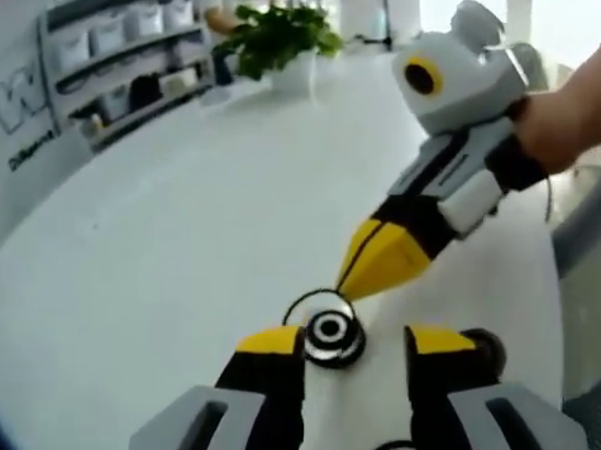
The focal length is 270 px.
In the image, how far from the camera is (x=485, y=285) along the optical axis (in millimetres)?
170

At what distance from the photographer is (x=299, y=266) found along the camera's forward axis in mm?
231

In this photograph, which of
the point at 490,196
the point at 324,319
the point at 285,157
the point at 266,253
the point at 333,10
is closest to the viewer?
the point at 490,196

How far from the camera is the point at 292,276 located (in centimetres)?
22.3

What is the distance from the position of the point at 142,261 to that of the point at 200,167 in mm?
213

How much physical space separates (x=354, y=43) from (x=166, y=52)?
1.798 meters

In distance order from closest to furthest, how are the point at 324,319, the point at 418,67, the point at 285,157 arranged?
the point at 418,67, the point at 324,319, the point at 285,157

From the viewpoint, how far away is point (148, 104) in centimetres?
172.5

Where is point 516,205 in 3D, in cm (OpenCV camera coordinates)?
(23.2, -1.7, 22.2)

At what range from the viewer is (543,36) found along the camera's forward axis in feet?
7.200

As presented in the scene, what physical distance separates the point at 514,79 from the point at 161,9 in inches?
94.25

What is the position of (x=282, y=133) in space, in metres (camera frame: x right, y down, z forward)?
(-0.037, -0.169, 0.480)

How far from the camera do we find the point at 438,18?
10.621 feet

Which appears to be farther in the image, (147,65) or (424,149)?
(147,65)

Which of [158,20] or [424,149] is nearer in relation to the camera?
[424,149]

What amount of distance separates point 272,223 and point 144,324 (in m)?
0.168

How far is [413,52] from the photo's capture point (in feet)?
0.412

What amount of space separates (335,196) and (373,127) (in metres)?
0.216

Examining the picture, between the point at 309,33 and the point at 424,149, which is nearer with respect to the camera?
the point at 424,149

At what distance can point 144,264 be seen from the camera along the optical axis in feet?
0.882

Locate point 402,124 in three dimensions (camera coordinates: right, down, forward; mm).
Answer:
(178, -178, 426)

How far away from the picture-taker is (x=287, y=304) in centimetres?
20.3

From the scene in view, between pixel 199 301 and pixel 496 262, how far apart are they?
258 millimetres
